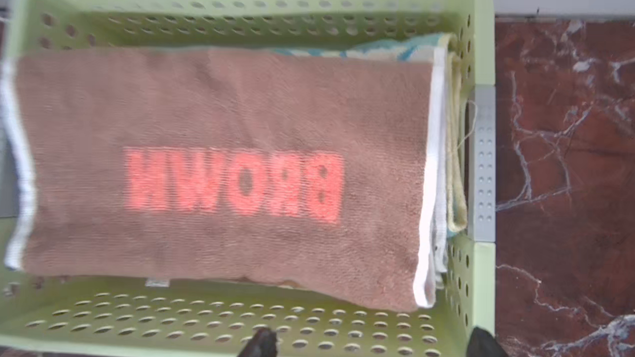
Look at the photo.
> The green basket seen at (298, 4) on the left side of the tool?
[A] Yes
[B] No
A
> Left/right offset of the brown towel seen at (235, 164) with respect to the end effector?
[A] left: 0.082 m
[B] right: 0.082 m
A
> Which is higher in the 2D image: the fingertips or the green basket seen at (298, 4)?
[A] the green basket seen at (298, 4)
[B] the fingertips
A
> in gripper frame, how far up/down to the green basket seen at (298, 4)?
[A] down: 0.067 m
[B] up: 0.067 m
B
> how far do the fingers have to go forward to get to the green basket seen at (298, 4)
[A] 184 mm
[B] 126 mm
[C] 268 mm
A
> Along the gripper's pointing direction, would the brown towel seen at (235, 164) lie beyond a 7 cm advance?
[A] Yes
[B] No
A
